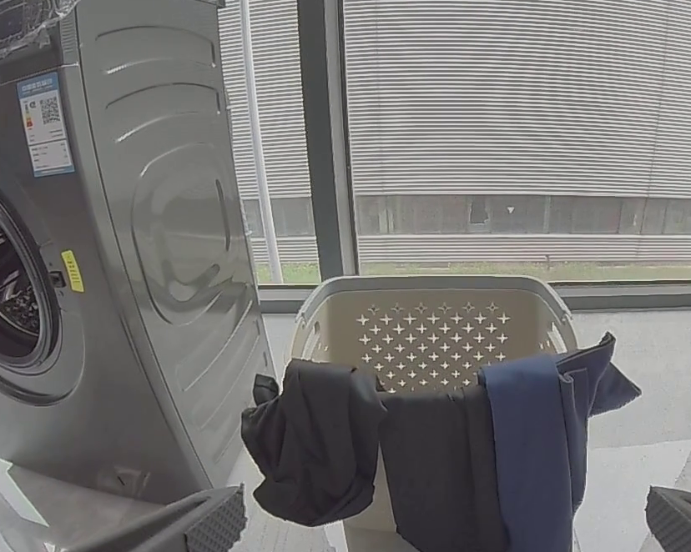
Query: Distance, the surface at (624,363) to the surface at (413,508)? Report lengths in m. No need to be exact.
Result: 0.74 metres
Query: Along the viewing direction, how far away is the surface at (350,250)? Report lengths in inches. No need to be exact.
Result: 48 inches
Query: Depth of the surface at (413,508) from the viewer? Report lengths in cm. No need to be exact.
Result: 52 centimetres
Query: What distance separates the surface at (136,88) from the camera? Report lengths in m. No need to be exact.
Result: 0.53 metres
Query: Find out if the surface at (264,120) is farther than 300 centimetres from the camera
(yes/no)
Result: no
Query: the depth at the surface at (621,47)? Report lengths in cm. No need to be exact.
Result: 91 centimetres
